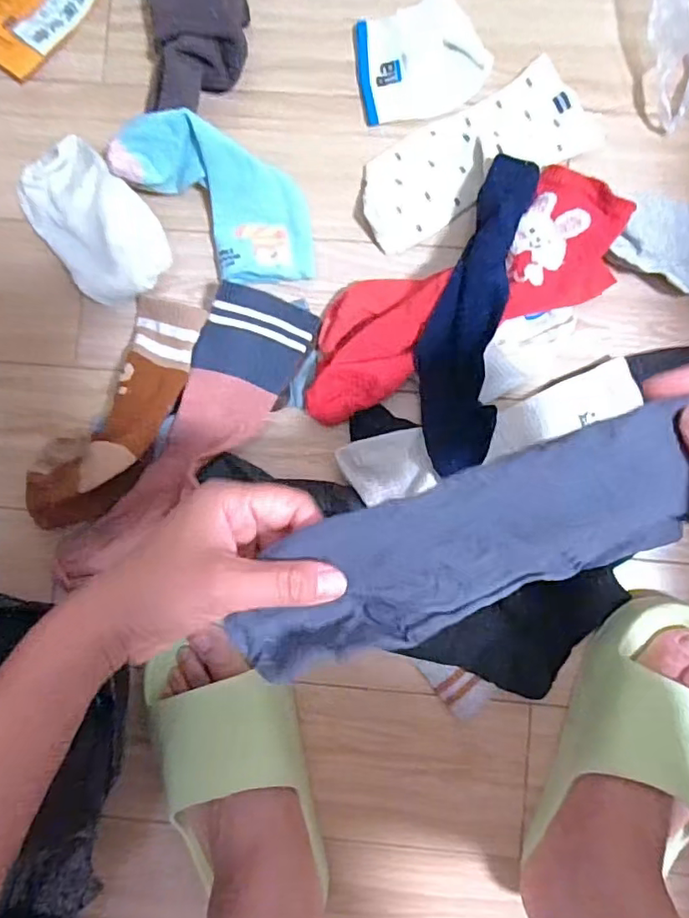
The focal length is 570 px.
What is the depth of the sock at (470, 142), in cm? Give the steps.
Edge pixels: (365, 222), (576, 95)
True size ≈ 20.4 cm
Size in pixels = √((576 - 365)² + (222 - 95)²) = 246 px
Depth = focal length · true size / size in pixels = 570 · 20.4 / 246 = 47.3 cm
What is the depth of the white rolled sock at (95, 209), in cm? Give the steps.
Edge pixels: (42, 156), (147, 292)
True size ≈ 14.1 cm
Size in pixels = √((147 - 42)² + (292 - 156)²) = 172 px
Depth = focal length · true size / size in pixels = 570 · 14.1 / 172 = 46.7 cm
